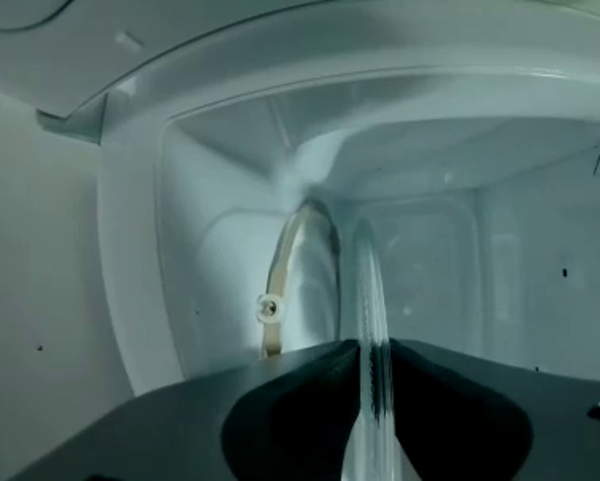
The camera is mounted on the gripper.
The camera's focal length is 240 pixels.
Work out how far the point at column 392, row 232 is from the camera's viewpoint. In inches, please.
Close to 10.2 inches.

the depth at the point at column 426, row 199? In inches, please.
Approximately 9.4 inches.

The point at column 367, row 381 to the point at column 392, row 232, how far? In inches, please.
They're about 7.5 inches apart.

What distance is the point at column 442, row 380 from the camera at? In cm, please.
It's about 5.8 centimetres away.

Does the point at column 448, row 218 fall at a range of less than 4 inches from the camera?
no

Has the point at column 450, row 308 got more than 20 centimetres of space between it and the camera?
yes

